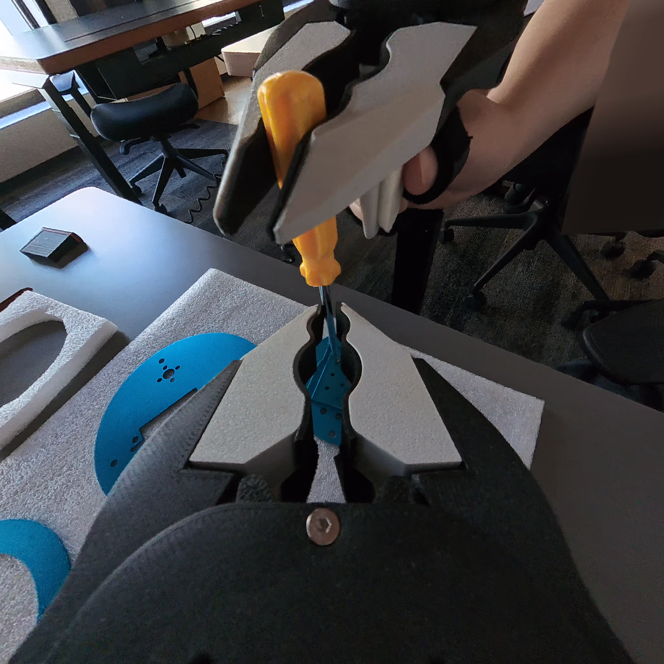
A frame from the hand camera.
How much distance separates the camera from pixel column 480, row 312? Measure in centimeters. Roughly 104.1 cm.
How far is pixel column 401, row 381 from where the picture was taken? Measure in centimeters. Roughly 8.7 cm.
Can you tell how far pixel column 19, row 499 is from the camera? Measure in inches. Roughly 6.6 in.
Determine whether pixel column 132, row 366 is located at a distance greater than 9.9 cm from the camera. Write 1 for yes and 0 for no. 1
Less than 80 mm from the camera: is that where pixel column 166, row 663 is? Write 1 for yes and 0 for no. 1
